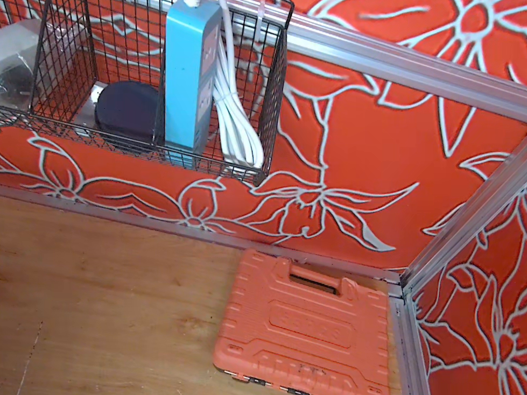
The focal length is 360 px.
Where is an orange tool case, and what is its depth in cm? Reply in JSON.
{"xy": [304, 330], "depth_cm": 56.7}
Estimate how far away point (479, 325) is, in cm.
56.6
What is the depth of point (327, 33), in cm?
45.2
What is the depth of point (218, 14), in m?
0.343
